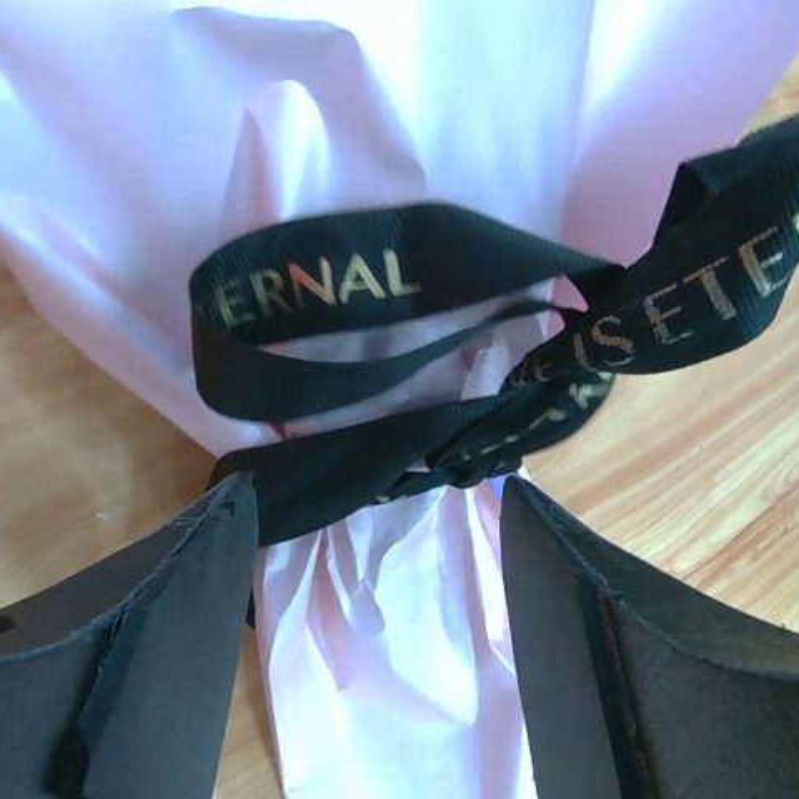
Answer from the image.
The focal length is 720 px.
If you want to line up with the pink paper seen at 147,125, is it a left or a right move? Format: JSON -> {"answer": "left"}
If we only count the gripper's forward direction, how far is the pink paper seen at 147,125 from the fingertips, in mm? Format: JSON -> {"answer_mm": 56}
